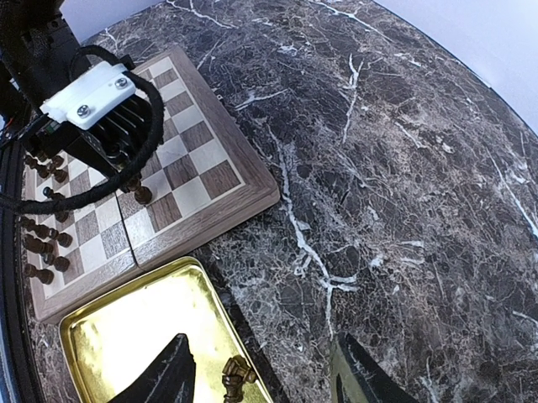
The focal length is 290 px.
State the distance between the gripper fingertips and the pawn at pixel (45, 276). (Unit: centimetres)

approx. 26.0 cm

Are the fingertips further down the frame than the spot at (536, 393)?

nope

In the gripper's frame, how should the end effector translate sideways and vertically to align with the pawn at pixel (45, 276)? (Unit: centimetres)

22.0 cm left, 8.1 cm down

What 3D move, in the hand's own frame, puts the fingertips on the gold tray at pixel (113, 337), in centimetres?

14.2 cm left, 12.8 cm down, 8.8 cm forward

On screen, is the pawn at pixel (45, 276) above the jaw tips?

yep

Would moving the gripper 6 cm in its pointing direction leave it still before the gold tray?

yep

